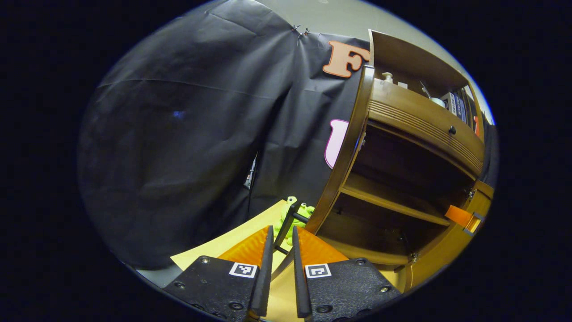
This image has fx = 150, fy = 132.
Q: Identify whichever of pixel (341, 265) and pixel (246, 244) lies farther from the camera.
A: Pixel (246, 244)
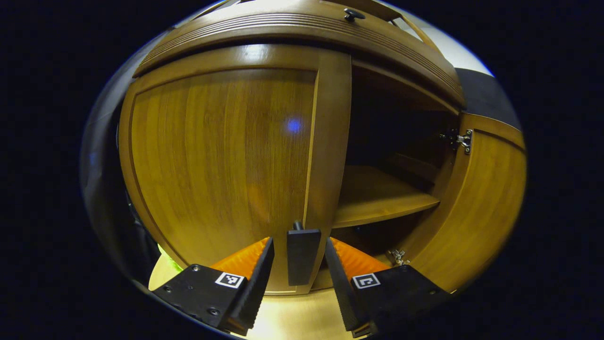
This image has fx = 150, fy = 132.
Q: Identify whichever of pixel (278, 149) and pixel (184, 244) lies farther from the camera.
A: Pixel (184, 244)
